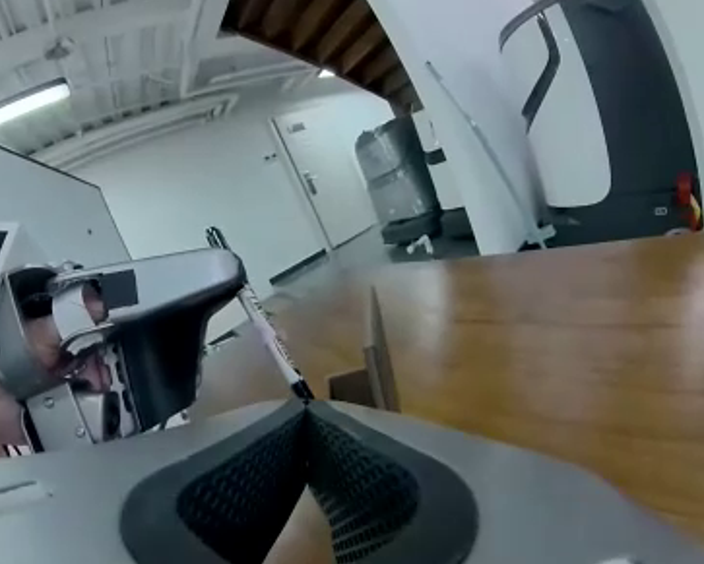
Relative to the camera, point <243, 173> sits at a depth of 324 cm.
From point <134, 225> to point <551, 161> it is 355 cm.
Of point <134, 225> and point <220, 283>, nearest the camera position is point <220, 283>.
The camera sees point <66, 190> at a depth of 100 cm.
